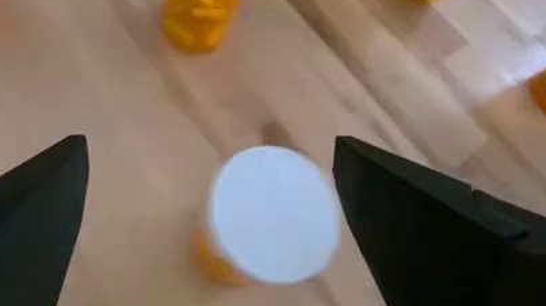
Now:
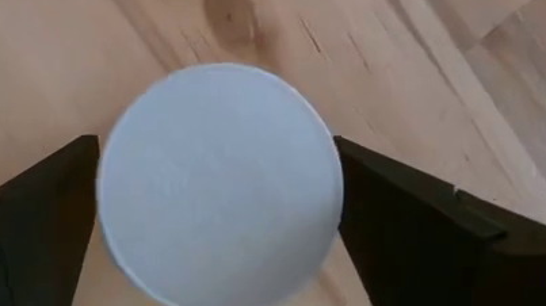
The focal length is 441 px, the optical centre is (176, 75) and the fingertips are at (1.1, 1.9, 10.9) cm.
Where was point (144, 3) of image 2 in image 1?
[223, 138]
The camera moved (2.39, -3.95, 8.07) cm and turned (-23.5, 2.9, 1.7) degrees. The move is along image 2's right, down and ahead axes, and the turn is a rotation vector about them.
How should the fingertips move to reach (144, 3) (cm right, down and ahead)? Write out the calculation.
Same point in image 1: (223, 138)
Lens distortion: small
Corrected for the turn = (223, 138) rotated by (23.5, -2.9, -1.7) degrees = (200, -47)
Shift in x = 200 - 144 = 56 px
Pixels from centre = 200 - 176 = 24 px
Depth = (focal length * move right - pixels from centre * move ahead) / shift = (441 * 2.39 - 24 * 8.07) / 56 = (1053.99 - 193.68) / 56 = 860.31 / 56 = 15.4 cm
Right of the camera = (x - centre x) * depth / focal length = (144 - 176) * 15.4 / 441 = -1.1 cm
Down from the camera = (y - centre y) * depth / focal length = (3 - 75) * 15.4 / 441 = -2.5 cm
From the fingertips = (right, down, depth) - fingertips = (-1.1, -2.5, 15.4) - (1.1, 1.9, 10.9) = (-2.2, -4.4, 4.5) cm
Would closing now pinch that exact spot? no
